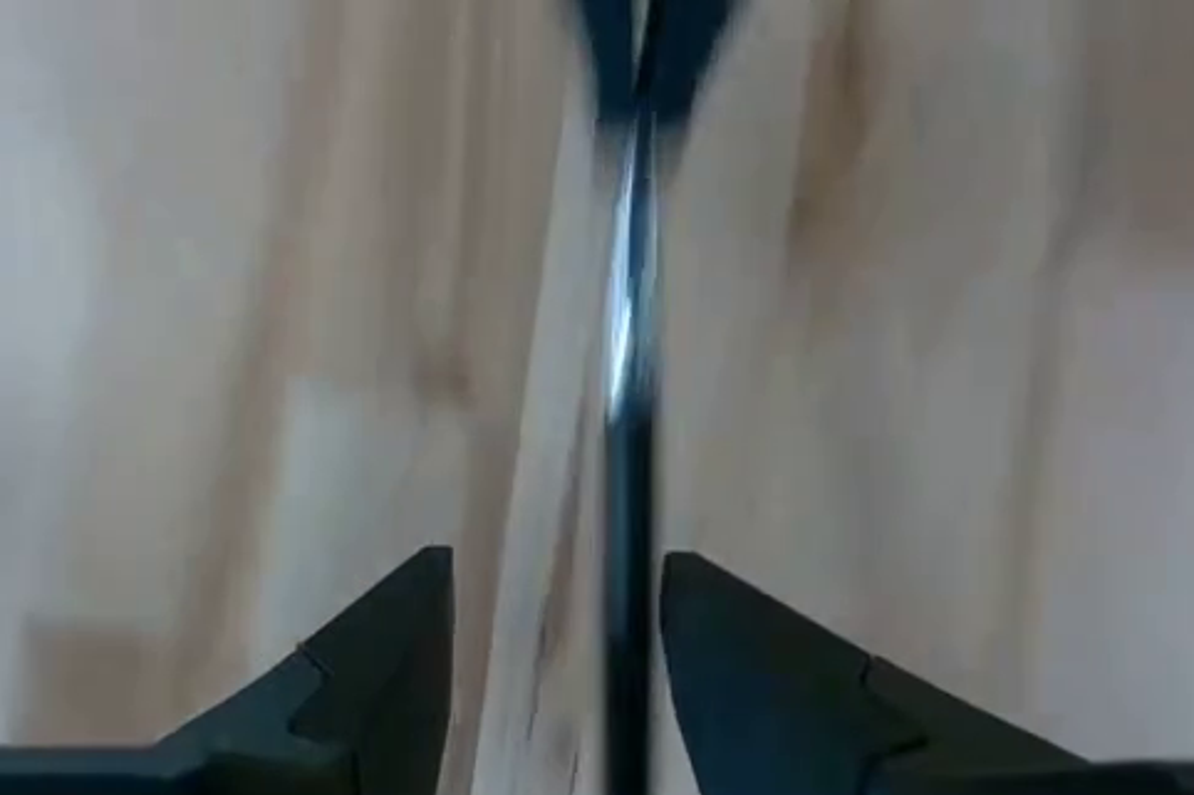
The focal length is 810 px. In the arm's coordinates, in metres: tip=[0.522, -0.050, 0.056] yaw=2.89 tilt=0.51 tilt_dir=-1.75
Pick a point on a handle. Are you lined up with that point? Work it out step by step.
Handle: at (635, 372)
Spot straight below the gripper: (564, 591)
Gap right in the image ~ 0.012 m
Gap up in the image ~ 0.038 m
Image right, in the arm's axes = (cos(yaw), sin(yaw)) = (cos(2.89), sin(2.89)) = (-0.969, 0.249)
Image up, in the arm's axes = (-sin(yaw), cos(yaw)) = (-0.249, -0.969)
Move = gap right * image right + gap up * image up = 0.012 * (-0.969, 0.249) + 0.038 * (-0.249, -0.969) = (-0.021, -0.034) m
Goal = tip + move = (0.522, -0.050) + (-0.021, -0.034) = (0.501, -0.084) m
Distance to move = sqrt((-0.021)**2 + (-0.034)**2) = 0.040 m
Lined up (within 0.02 m)? 0.040 >= 0.02, so no
